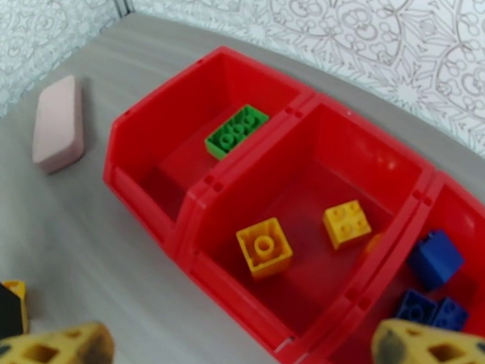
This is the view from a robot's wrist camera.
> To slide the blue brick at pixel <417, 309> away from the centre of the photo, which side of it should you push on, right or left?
left
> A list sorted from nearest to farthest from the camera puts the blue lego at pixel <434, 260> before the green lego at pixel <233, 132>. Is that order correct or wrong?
correct
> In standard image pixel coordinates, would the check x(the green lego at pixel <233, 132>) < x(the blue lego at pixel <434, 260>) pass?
yes
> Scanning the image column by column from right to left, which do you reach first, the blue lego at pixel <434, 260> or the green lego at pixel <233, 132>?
the blue lego
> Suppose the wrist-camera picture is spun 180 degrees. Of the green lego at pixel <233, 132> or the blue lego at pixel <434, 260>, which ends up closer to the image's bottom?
the green lego
